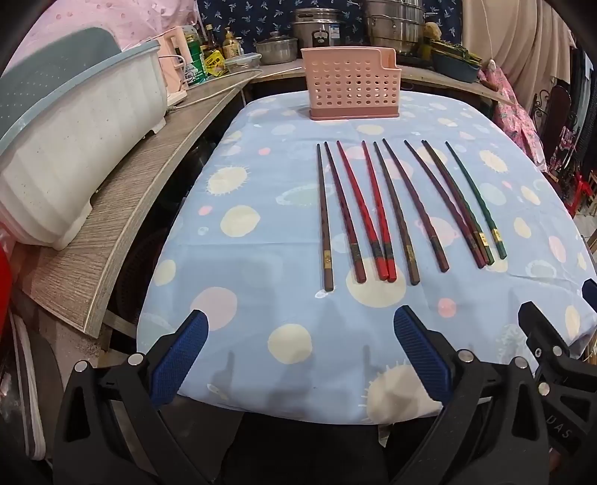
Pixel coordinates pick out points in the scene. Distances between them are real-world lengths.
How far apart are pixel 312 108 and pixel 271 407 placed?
45.9 cm

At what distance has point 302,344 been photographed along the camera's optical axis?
170 millimetres

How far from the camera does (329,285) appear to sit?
0.20m

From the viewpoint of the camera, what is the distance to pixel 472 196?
23.9cm

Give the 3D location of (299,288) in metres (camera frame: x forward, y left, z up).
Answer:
(0.201, 0.000, -0.041)

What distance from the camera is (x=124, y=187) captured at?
240 millimetres

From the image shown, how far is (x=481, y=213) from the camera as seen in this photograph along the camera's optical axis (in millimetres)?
221

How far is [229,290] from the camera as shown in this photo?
0.680 feet

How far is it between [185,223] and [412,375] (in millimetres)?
298

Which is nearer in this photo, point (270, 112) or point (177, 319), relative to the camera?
point (177, 319)

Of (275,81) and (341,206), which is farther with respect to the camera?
(275,81)

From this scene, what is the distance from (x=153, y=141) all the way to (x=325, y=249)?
0.35 metres

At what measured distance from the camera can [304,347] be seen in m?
0.17

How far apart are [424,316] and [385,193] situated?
0.15 metres

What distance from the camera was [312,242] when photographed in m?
0.23

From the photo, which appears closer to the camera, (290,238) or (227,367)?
(227,367)

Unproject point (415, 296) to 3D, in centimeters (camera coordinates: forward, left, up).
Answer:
(18.0, -10.2, -4.8)

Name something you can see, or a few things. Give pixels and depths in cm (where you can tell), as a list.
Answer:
- white dish rack [75, 142]
- blue spotted tablecloth [261, 261]: 22.3 cm
- wooden counter [112, 231]: 18.8 cm
- pink perforated utensil holder [353, 84]: 33.8 cm
